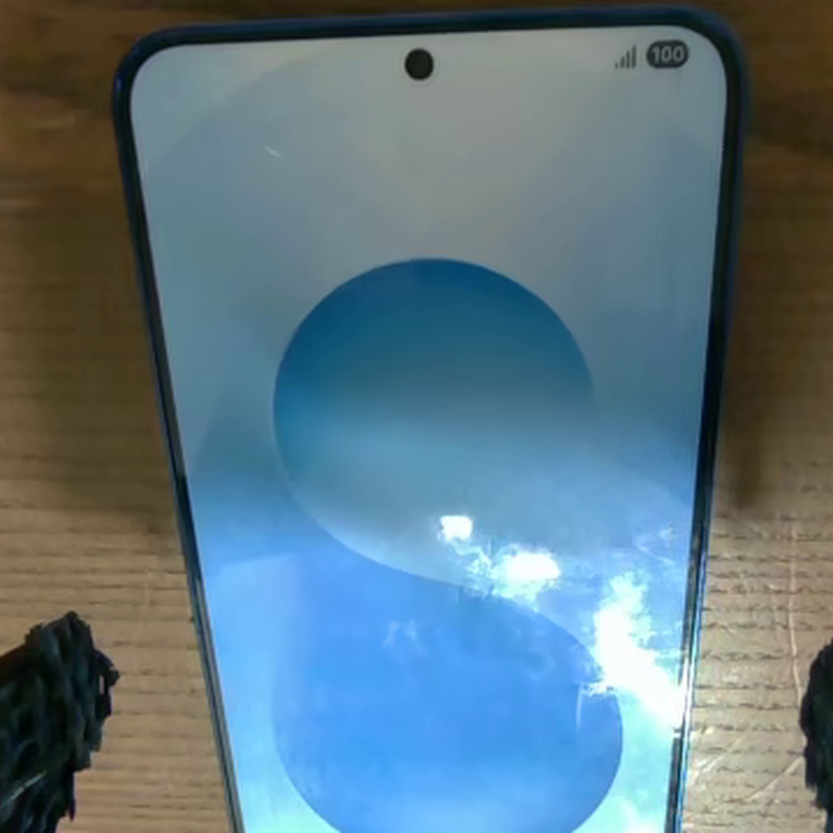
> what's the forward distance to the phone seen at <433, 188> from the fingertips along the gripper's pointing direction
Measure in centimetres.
Around 2.3 centimetres
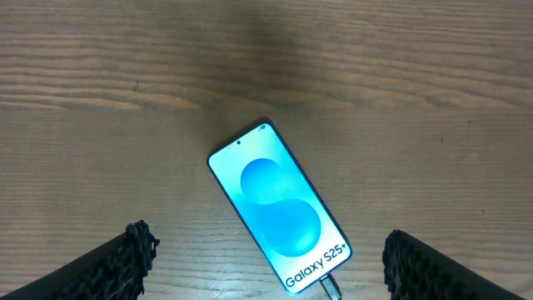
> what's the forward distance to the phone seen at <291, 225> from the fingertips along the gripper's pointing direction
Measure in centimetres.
Around 13.0 centimetres
